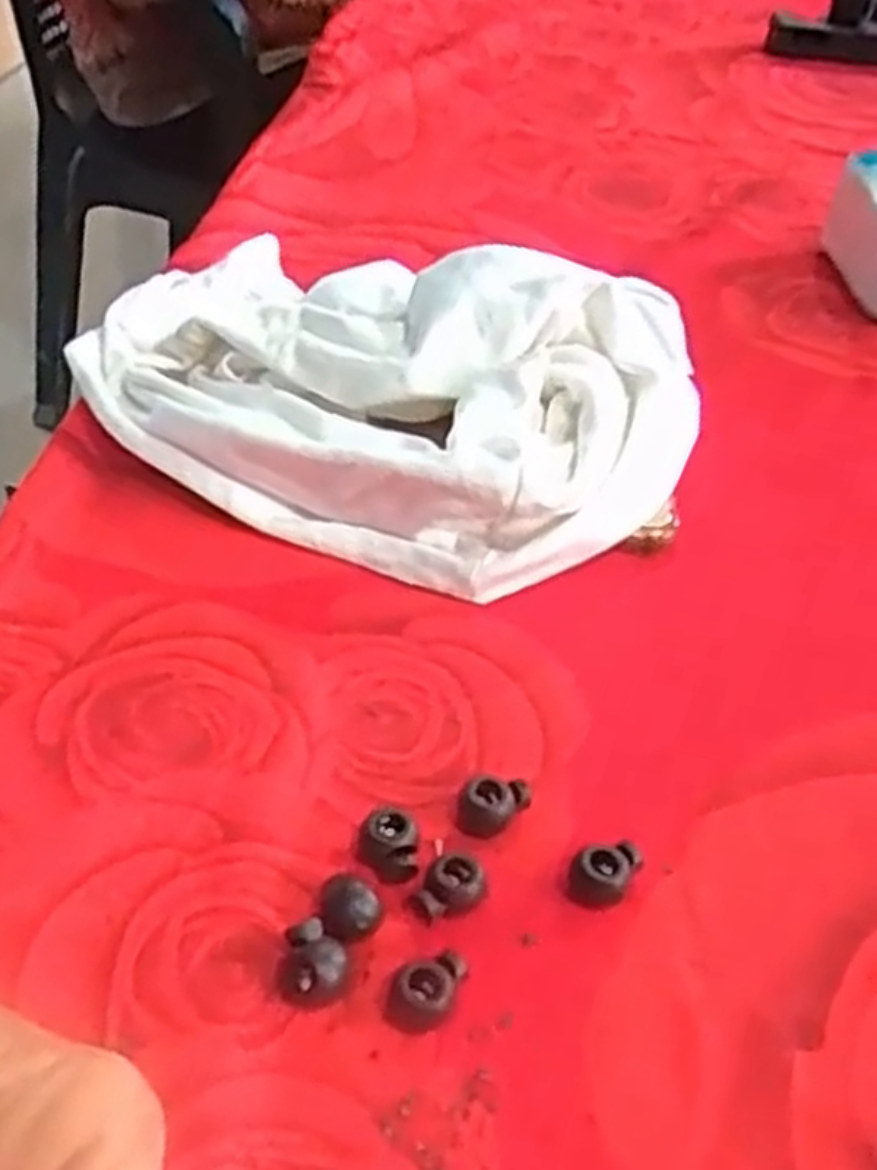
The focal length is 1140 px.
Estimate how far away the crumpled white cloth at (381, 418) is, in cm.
40.9
